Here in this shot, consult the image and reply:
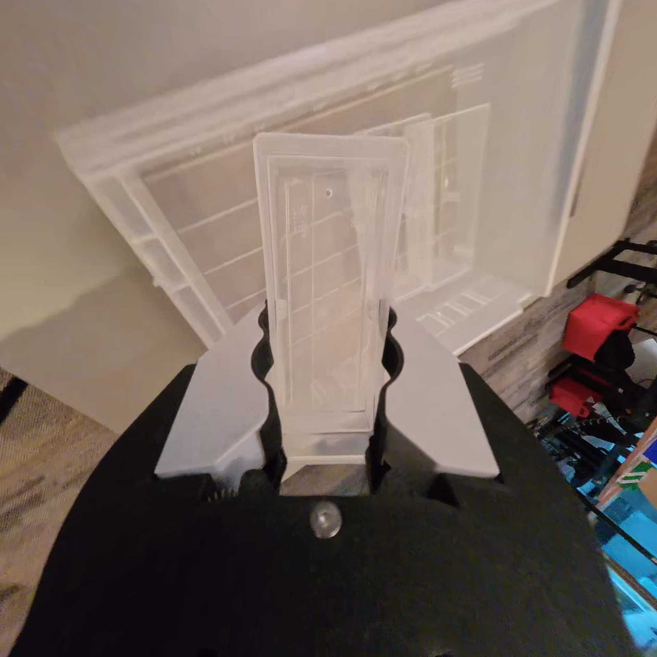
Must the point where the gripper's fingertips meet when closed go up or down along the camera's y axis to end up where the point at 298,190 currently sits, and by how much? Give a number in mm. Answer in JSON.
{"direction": "up", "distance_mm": 81}

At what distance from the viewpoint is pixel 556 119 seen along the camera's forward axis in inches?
7.64

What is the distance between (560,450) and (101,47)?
4.654 metres

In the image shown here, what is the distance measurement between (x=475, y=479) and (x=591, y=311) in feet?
8.965

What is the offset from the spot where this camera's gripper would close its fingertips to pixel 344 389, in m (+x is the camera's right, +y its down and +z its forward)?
(0.009, 0.049, 0.002)

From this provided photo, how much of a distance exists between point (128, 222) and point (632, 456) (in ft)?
10.517

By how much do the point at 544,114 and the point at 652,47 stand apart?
293 millimetres

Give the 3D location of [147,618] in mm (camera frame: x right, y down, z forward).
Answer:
(-26, 41, 39)

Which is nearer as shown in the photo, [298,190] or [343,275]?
[343,275]

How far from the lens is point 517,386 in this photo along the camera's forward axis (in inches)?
92.38

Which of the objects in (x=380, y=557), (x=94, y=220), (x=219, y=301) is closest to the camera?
(x=380, y=557)

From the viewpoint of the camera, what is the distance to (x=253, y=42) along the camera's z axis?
0.560ft

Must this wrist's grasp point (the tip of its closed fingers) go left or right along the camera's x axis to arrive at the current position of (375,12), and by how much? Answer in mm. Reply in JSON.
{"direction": "right", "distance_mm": 32}

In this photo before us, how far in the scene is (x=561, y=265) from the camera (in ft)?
1.471

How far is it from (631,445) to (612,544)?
4.110 m

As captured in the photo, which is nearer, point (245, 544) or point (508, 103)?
point (245, 544)

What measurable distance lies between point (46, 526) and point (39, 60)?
155.8 cm

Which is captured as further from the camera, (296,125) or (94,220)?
(296,125)

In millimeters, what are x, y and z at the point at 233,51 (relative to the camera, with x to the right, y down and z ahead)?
(-58, -170, 169)

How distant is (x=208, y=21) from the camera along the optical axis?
0.159 metres

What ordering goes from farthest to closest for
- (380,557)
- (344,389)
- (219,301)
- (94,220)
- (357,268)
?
(219,301), (94,220), (344,389), (357,268), (380,557)

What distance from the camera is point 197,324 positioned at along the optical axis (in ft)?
0.611

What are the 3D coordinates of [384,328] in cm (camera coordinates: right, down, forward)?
(2.6, 0.0, 12.8)

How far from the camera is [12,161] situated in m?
0.151

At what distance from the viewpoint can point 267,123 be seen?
0.630 feet

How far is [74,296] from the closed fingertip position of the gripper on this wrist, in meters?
0.181

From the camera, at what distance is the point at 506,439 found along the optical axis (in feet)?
0.223
